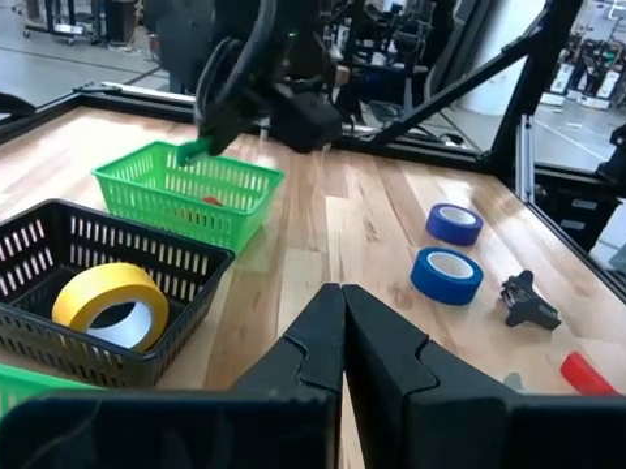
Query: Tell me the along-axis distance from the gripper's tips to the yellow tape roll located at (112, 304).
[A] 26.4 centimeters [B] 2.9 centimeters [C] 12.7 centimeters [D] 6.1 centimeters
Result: [C]
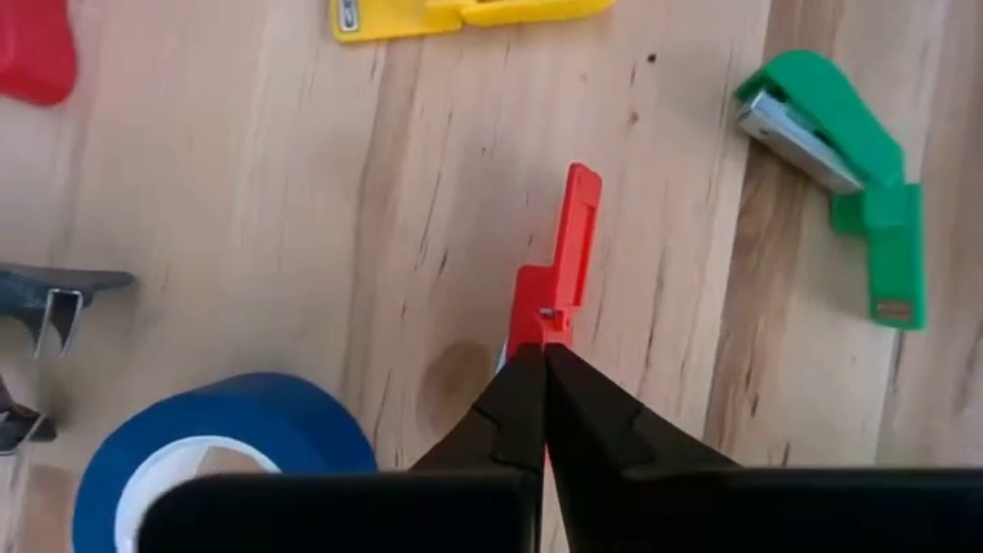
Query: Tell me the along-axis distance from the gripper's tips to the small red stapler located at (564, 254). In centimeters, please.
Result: 0.7 centimeters
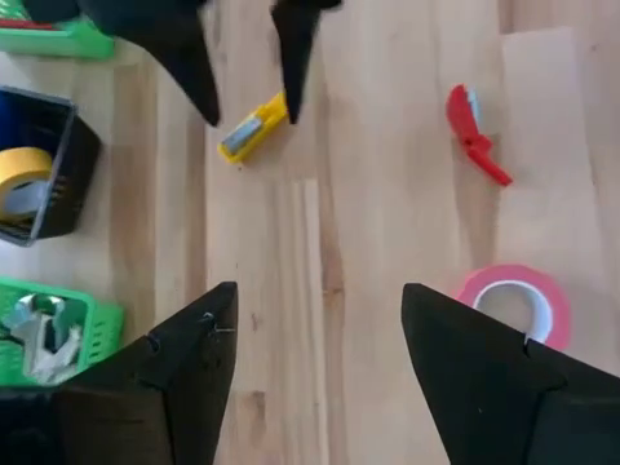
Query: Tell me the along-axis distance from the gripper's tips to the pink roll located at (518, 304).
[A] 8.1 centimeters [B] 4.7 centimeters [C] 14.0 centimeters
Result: [C]
